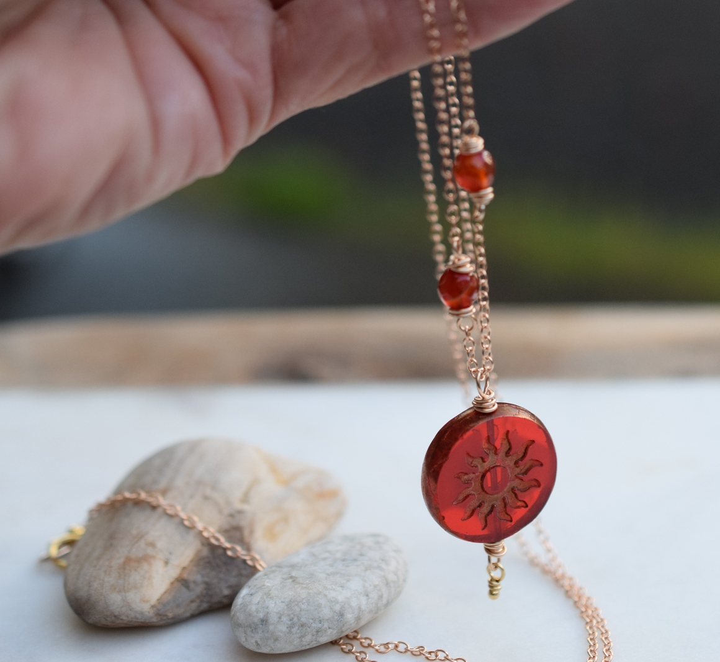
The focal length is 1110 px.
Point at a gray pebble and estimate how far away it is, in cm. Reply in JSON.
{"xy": [319, 593], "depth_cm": 17.2}
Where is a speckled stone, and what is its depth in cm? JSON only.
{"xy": [175, 553], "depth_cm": 18.3}
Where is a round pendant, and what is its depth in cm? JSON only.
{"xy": [489, 473], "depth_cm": 17.4}
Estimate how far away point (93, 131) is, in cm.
17.3
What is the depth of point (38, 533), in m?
0.21
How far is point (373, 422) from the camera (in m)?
0.25
